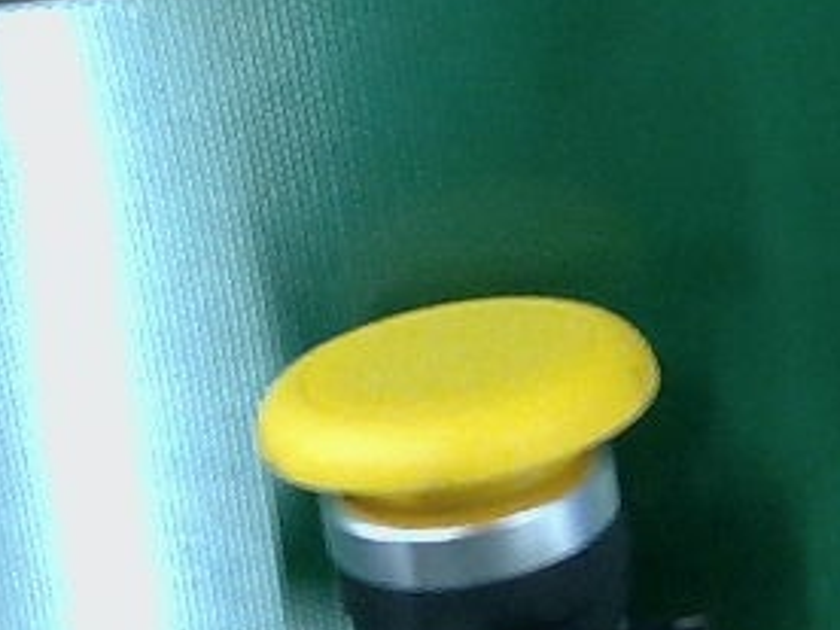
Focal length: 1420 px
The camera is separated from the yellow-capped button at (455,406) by 13.5 centimeters.
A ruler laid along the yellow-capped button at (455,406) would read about 4.1 centimeters.
